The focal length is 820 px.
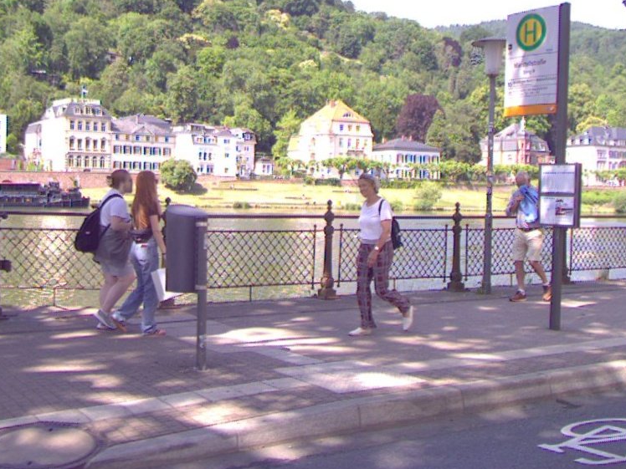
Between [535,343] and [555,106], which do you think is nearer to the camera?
[535,343]

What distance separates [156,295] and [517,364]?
10.9ft

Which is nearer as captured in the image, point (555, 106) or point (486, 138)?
point (555, 106)

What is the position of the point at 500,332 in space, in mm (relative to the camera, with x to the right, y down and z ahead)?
(1892, 964, 8859)

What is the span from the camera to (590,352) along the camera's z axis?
26.0 feet

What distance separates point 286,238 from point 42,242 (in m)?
3.17

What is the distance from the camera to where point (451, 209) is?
12.9m

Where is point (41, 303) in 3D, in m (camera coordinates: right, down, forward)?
(-3.29, 0.80, 9.68)

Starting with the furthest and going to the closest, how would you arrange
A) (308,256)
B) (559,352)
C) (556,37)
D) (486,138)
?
(486,138) → (308,256) → (556,37) → (559,352)

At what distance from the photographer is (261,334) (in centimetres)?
832

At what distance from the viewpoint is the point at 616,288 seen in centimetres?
1347

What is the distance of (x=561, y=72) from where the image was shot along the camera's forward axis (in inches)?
367

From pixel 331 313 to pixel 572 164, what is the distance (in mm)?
3081

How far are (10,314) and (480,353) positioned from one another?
4.92m

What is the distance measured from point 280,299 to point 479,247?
11.7 ft

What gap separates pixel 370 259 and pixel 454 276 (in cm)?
444

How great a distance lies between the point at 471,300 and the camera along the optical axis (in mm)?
11448

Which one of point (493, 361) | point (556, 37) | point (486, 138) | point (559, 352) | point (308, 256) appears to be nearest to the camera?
point (493, 361)

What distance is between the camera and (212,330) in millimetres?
8387

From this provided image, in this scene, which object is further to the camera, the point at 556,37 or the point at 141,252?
the point at 556,37

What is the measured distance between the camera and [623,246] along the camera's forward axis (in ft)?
51.2

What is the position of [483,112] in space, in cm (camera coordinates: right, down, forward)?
(248, -175, 1259)

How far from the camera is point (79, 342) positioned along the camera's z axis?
7693mm
